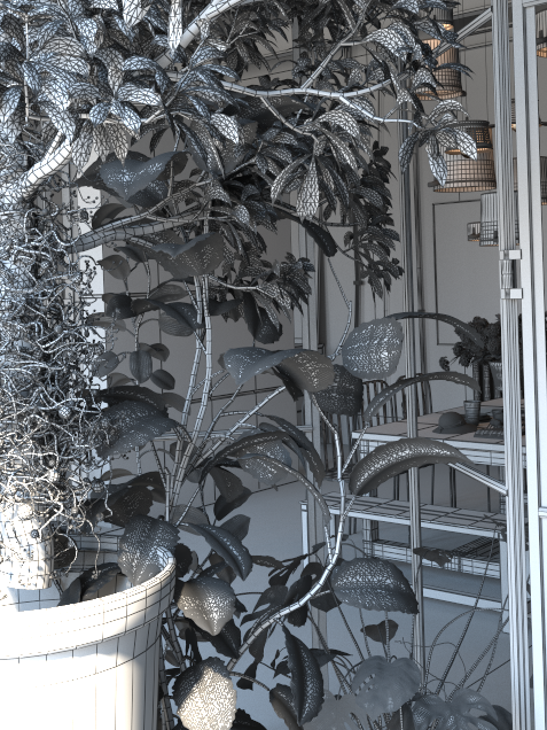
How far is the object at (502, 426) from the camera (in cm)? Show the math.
Opposite edges: (485, 424), (524, 429)
Physical size ≈ 22.3 cm
Size in pixels = √((524 - 485)² + (429 - 424)²) = 39 px
Focal length ≈ 1020 px
Depth = focal length × physical size / size in pixels = 1020 × 22.3 / 39 = 583.2 cm
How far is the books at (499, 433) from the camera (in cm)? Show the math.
Opposite edges: (476, 430), (525, 435)
Physical size ≈ 26.6 cm
Size in pixels = √((525 - 476)² + (435 - 430)²) = 49 px
Depth = focal length × physical size / size in pixels = 1020 × 26.6 / 49 = 553.7 cm
